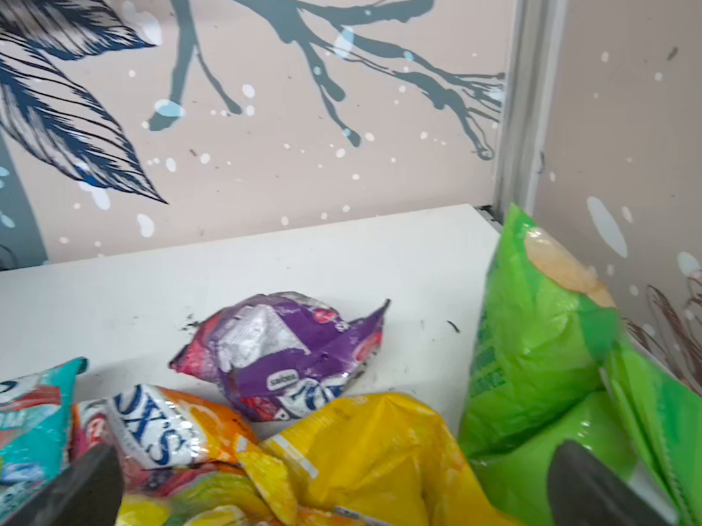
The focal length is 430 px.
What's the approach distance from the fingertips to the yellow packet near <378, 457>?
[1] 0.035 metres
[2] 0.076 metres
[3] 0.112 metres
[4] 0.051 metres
[2]
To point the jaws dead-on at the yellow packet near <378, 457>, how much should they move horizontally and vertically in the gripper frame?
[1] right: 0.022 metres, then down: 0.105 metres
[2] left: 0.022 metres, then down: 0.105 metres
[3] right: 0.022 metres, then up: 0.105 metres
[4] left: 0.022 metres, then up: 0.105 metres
[1]
